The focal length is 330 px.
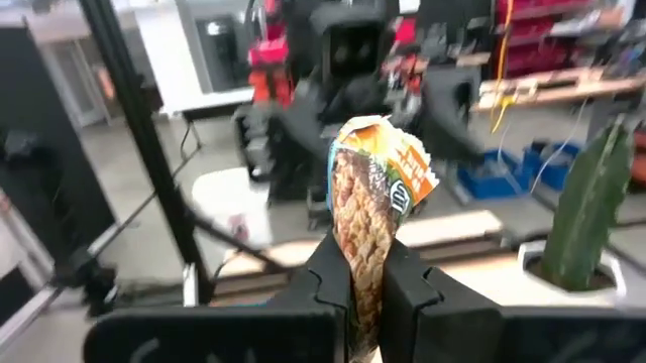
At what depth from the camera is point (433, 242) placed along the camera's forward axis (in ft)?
2.613

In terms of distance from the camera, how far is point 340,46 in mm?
232

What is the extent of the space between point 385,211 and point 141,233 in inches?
129.00

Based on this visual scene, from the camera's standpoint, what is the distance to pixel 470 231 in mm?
814

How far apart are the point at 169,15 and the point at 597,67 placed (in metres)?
5.082

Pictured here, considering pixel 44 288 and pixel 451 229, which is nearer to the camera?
pixel 451 229

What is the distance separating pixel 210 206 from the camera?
1922 millimetres

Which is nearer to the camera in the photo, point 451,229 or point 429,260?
point 429,260

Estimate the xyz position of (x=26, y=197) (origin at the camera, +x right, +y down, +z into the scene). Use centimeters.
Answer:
(-203.8, 9.2, 221.8)

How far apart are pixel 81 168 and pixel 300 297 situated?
10.954 feet

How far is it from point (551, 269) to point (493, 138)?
129.30 inches

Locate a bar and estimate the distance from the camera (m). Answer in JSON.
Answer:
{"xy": [372, 192], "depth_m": 0.086}

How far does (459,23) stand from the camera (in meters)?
4.233

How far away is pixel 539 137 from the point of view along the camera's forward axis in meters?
3.249

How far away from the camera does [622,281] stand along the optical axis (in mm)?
458

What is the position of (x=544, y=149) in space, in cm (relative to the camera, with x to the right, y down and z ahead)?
(186.5, -28.8, 274.3)

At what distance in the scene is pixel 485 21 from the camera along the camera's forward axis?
418.9 centimetres

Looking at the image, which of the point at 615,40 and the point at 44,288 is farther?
the point at 615,40
